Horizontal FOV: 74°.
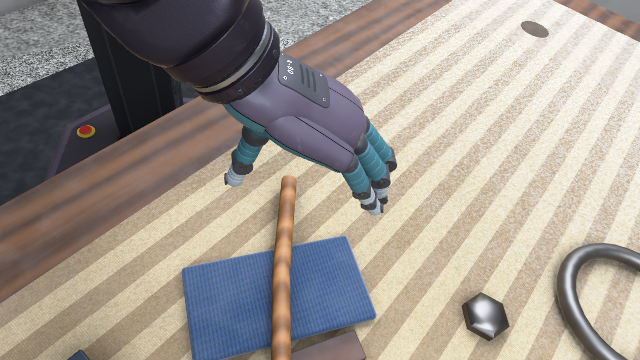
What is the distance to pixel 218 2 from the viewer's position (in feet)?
0.68

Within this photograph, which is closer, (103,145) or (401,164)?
(401,164)

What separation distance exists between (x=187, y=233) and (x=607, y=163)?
0.73 m

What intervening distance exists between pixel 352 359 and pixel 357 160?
0.29 metres

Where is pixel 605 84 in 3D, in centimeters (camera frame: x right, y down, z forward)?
(62.0, -20.7, 92.5)

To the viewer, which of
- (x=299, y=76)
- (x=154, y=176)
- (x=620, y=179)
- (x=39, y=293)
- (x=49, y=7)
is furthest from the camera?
(x=49, y=7)

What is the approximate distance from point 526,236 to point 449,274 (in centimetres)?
15.3

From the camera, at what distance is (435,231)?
62.3 centimetres

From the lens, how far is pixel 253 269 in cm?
53.3

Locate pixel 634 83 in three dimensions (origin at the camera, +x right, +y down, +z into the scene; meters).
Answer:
(0.697, -0.214, 0.944)

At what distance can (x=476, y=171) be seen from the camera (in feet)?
2.33

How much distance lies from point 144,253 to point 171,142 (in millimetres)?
201

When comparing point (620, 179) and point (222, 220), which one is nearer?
point (222, 220)

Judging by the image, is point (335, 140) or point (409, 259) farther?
point (409, 259)

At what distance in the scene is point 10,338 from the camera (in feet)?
1.50

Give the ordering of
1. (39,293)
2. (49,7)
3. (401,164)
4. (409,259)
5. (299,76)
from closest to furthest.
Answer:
(299,76)
(39,293)
(409,259)
(401,164)
(49,7)

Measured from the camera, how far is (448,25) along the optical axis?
0.98 meters

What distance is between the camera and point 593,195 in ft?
2.34

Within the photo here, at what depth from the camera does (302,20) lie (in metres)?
2.22

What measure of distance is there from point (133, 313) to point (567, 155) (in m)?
0.74

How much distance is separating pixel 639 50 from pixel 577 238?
678 mm

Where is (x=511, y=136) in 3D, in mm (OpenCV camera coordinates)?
(349, -79, 776)

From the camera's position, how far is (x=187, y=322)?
0.49 m
